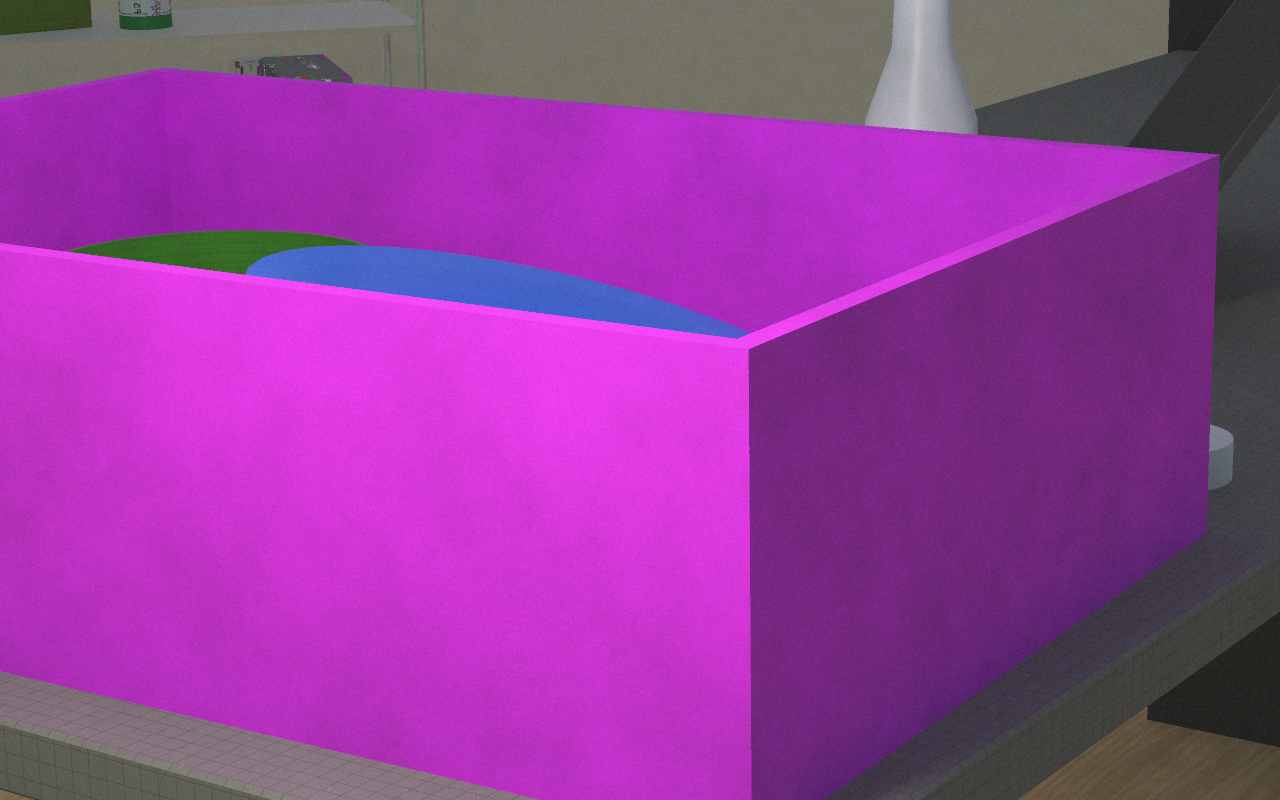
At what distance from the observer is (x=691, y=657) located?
93.3cm

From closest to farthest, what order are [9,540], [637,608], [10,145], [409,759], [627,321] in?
1. [637,608]
2. [409,759]
3. [9,540]
4. [627,321]
5. [10,145]

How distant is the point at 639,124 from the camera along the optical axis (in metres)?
1.364

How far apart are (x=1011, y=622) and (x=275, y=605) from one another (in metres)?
0.283

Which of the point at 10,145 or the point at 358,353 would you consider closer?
the point at 358,353

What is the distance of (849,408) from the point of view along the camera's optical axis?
957 millimetres

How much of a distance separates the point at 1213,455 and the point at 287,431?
0.504 metres

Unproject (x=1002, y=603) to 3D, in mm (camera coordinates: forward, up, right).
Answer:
(1084, -78, 138)

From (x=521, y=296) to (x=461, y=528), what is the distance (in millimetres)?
283

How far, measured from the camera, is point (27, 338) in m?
1.066

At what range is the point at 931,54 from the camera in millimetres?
1497

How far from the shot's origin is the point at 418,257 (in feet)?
4.060

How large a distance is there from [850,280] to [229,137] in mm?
375

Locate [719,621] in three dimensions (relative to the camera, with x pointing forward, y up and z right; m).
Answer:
(0.924, -0.072, 0.026)

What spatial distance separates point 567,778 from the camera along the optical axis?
973 millimetres

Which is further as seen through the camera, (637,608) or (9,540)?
(9,540)

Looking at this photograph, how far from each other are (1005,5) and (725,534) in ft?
9.820

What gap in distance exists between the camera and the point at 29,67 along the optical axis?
4.738 m

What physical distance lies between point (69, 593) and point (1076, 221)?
41.2cm

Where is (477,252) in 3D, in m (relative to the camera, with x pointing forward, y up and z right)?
(1.434, 0.074, -0.082)

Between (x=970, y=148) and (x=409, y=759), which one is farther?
(x=970, y=148)

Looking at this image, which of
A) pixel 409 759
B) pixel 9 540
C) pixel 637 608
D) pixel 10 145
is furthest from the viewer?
pixel 10 145

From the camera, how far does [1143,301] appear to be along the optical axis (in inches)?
45.94
